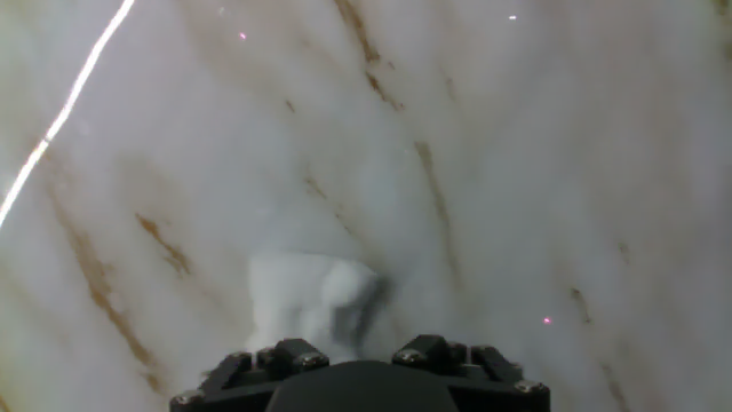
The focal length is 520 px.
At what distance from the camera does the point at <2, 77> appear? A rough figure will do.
Approx. 25 centimetres
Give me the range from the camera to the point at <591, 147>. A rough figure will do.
Approx. 23 centimetres
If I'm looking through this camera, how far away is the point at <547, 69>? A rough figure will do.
Approx. 23 centimetres
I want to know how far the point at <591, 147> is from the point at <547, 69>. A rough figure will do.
Approx. 4 centimetres
